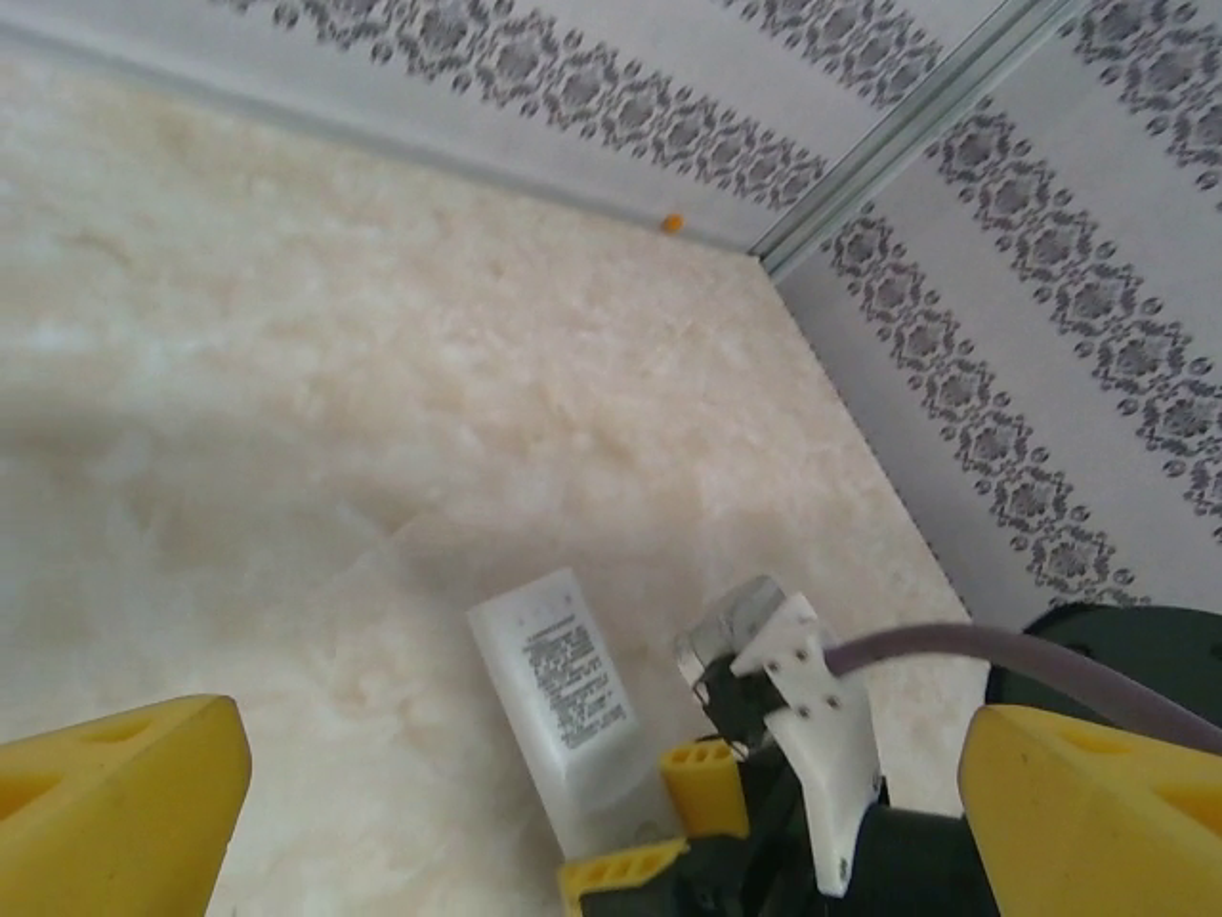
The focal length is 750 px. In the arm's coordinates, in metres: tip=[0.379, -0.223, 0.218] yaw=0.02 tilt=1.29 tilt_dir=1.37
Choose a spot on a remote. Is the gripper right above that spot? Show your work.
Remote: at (554, 686)
Spot straight below the gripper: below the picture
Error right in the picture ≈ 0.085 m
Error up in the picture ≈ 0.090 m
Picture right, in the arm's axes = (cos(yaw), sin(yaw)) = (cos(0.02), sin(0.02)) = (1.000, 0.020)
Picture up, in the arm's axes = (-sin(yaw), cos(yaw)) = (-0.020, 1.000)
Move = error right * picture right + error up * picture up = 0.085 * (1.000, 0.020) + 0.090 * (-0.020, 1.000) = (0.083, 0.092) m
New position = tip + move = (0.379, -0.223) + (0.083, 0.092) = (0.462, -0.131) m
Distance to move = sqrt(0.083^2 + 0.092^2) = 0.124 m
Lined up (within 0.02 m)? 0.124 >= 0.02, so no
